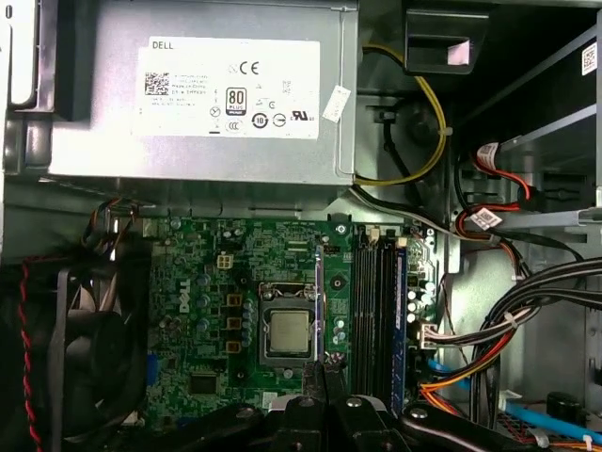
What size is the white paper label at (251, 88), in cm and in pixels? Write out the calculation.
Actual span ≈ 7.8 cm
Endpoints: (136, 85), (319, 90)
Span in pixels = √((319 - 136)² + (90 - 85)²) = 183 px
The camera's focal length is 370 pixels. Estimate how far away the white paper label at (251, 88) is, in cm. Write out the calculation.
Depth = focal length × actual span / span in pixels = 370 × 7.8 / 183 = 15.8 cm
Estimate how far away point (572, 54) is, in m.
0.18
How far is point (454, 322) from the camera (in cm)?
31.5
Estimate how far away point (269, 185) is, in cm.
16.5
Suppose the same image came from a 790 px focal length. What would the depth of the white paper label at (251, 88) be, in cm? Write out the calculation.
Depth = focal length × actual span / span in pixels = 790 × 7.8 / 183 = 33.7 cm
